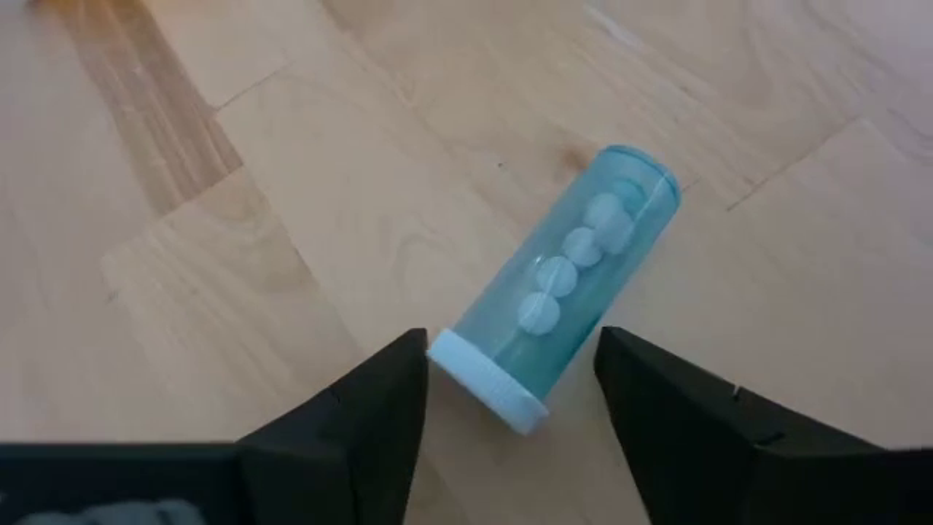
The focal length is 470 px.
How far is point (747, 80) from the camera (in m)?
0.13
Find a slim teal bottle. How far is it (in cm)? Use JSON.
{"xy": [506, 350], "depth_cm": 9.1}
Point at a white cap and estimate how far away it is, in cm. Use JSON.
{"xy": [455, 352], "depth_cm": 8.7}
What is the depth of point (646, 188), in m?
0.10
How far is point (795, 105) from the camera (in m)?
0.13
